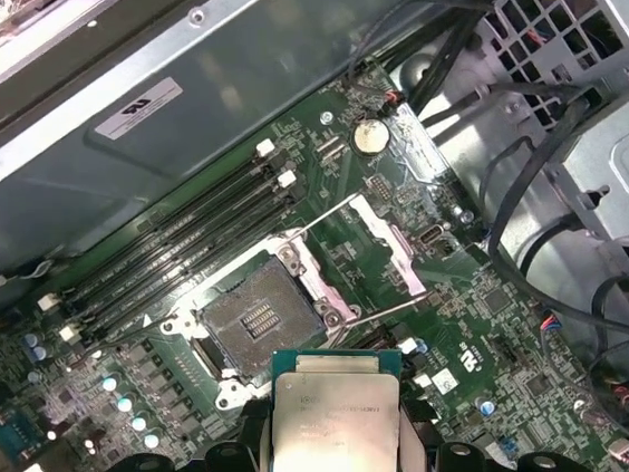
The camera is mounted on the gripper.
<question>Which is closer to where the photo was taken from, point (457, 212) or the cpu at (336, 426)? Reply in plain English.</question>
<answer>Looks like the cpu at (336, 426).</answer>
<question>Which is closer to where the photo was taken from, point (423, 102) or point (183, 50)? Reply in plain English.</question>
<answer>Looks like point (183, 50).</answer>
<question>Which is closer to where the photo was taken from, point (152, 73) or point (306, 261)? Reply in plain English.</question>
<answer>Looks like point (152, 73).</answer>
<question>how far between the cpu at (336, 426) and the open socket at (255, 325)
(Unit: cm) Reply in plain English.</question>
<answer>The distance is about 12.2 centimetres.</answer>
